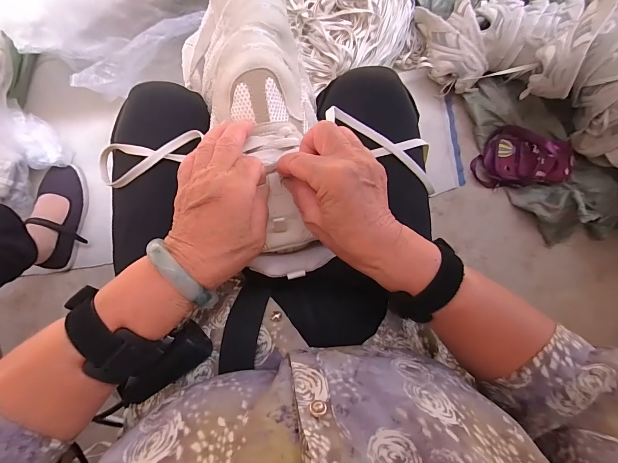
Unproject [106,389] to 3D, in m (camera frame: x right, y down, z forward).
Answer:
(-0.138, 0.108, 0.228)

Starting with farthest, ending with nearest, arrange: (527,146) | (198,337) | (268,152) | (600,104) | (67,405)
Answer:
(527,146) > (600,104) > (268,152) > (198,337) > (67,405)

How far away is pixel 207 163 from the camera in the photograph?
0.262 meters

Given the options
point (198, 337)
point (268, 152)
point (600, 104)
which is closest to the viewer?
point (198, 337)

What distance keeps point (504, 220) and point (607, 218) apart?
0.963 feet

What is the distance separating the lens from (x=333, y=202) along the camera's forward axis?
0.799 ft

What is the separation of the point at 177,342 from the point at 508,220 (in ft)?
2.900

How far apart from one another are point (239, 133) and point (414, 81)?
727 millimetres

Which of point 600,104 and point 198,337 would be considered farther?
point 600,104

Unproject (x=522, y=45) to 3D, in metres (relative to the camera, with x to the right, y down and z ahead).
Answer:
(0.486, -0.424, 0.761)

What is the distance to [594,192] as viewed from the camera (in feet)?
2.932

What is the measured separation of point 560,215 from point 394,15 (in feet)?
2.050

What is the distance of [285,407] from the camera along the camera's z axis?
0.638ft

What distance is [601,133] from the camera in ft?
2.572

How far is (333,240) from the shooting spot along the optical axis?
256 millimetres

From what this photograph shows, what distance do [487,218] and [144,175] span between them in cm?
84.6

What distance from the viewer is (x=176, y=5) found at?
2.093 feet

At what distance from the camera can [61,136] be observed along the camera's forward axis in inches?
28.92

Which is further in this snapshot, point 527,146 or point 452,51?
point 527,146

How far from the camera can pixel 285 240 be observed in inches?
12.08

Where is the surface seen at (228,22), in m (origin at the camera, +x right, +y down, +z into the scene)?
(-0.091, -0.237, 0.377)

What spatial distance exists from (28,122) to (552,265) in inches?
51.37

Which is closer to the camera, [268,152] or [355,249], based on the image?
[355,249]
